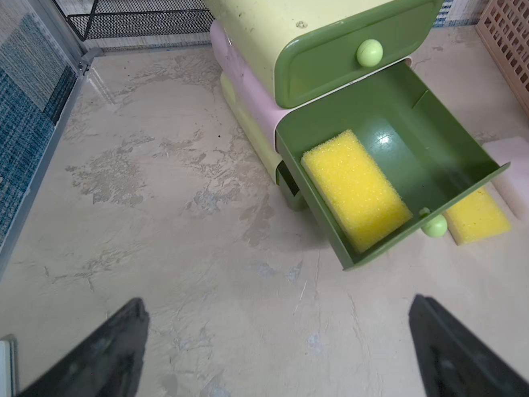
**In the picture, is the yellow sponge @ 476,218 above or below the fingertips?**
Above.

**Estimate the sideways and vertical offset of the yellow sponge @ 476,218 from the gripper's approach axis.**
Right by 24.8 centimeters, down by 13.1 centimeters.

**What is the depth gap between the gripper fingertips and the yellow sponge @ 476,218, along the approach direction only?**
21.3 centimeters.

